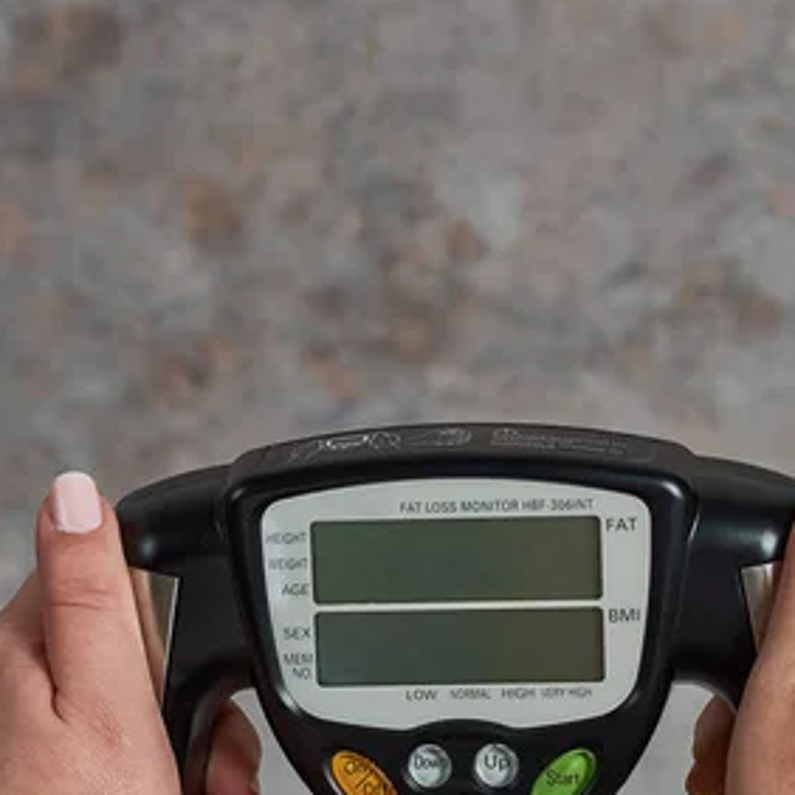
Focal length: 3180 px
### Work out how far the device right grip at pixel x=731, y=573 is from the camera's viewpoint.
33.8 in

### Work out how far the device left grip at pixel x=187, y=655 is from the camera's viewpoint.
34.6 in

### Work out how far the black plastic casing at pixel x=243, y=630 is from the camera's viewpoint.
34.3 in

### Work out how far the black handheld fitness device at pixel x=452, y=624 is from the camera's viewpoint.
33.9 in

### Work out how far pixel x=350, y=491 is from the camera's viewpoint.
33.6 in

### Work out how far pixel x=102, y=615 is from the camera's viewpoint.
33.9 in

